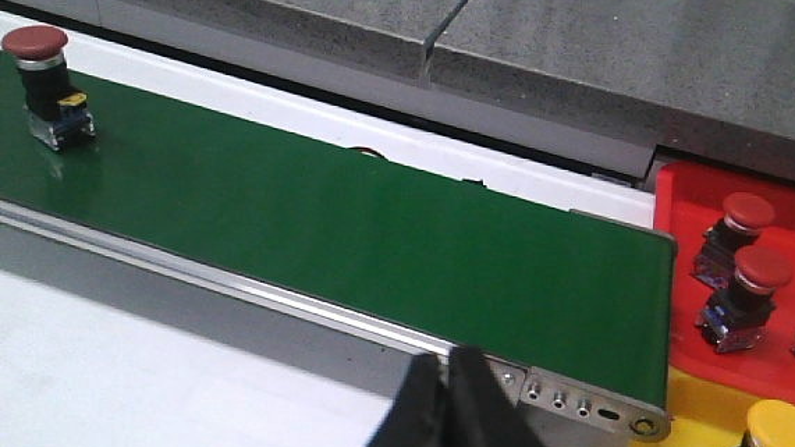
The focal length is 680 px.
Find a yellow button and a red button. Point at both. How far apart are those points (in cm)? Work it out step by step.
Yellow button: at (787, 440), depth: about 35.6 cm
Red button: at (749, 210), depth: about 50.9 cm
Difference in the image plane: about 12.9 cm
Depth difference = 50.9 - 35.6 = 15.3 cm
Distance = sqrt(difference in the image plane^2 + depth difference^2) = sqrt(12.9^2 + 15.3^2) = 20.0 cm
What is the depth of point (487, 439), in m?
0.084
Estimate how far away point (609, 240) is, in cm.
47.5
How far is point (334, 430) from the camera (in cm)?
41.7
